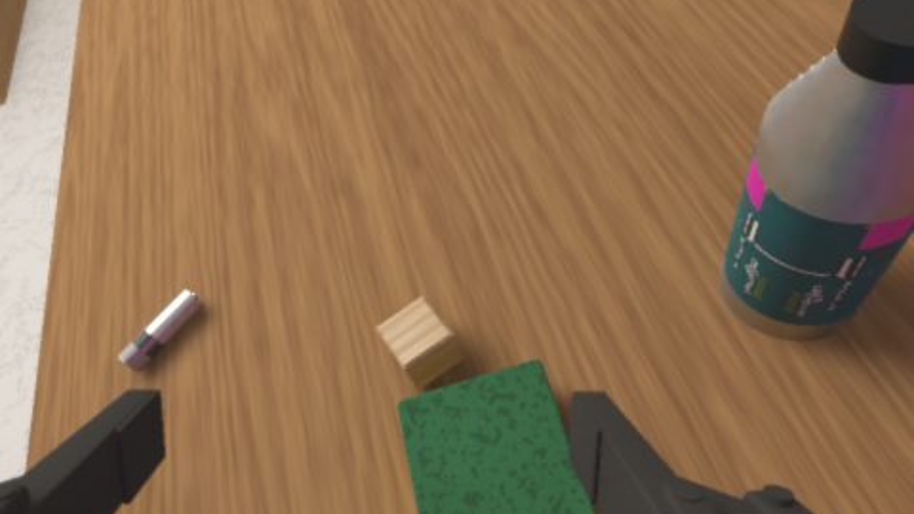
How far does the hand have to reach forward to get level with the cube @ 421,341? Use a full sentence.
In the pointing direction, the distance still to close between the jaws and the cube @ 421,341 is 5.2 in.
Hey, is the hand aimed at the sponge @ 507,509 to within about 2 in?
No.
In the direction the gripper is pointing, how far off is the battery? Use a full sentence.
Along where the gripper points, the separation between its tips and the battery is 7.6 in.
Which way is the bottle from the hand, and how far along each of the hand's axes? Use a full sentence.
The TCP reaches the bottle after a tool-frame translation of 5.5 in to the right, 2.2 in up and 2.1 in forward.
Sideways distance, fingertips to pixel 237,503? Use a full sentence.
To line the gripper up with pixel 237,503, it needs to move 2.8 in to the left.
